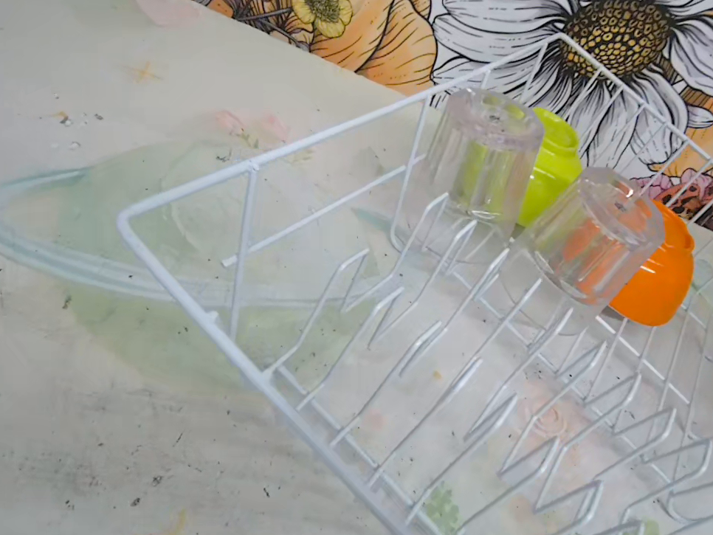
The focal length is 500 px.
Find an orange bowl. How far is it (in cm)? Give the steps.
Location: (652, 294)
Edge pixels: (639, 322), (681, 218)
Size in the image = √((681 − 639)² + (322 − 218)²) = 112 px
Physical size ≈ 9.3 cm
Depth = focal length × physical size ÷ size in the image = 500 × 9.3 ÷ 112 = 41.5 cm
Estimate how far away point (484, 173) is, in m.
0.33
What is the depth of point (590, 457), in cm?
35.0
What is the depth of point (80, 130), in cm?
32.6
